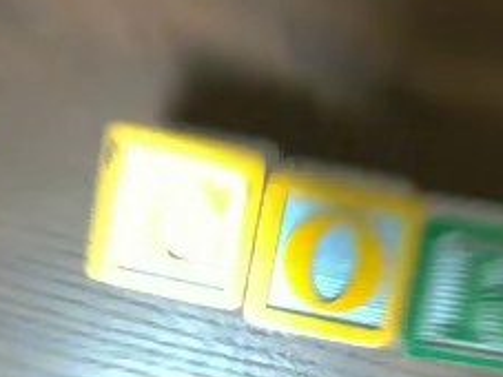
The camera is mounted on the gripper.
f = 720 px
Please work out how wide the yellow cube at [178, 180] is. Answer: 3.1 centimetres
